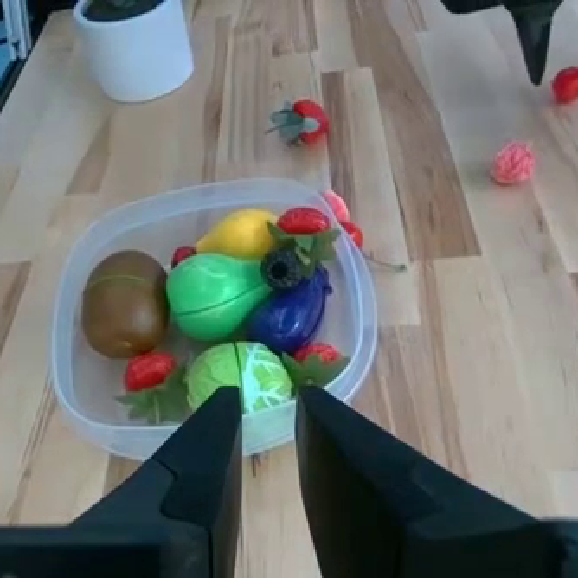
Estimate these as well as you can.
Let me know the depth of the purple eggplant seen at (286,319). [centimetres]

28.1 cm, roughly.

How long is the purple eggplant seen at (286,319) physically in centimetres?

Probably 4.5 cm.

Could a parallel gripper set to 6 cm close around the purple eggplant seen at (286,319)? (Y/N)

Y.

How far is it from the leafy red strawberry seen at (301,122) over to the tupperware seen at (166,215) in centimetres?

Best guess: 12.7 cm.

Could you estimate how far the leafy red strawberry seen at (301,122) is from the camera in centimetres?

The depth is 42.4 cm.

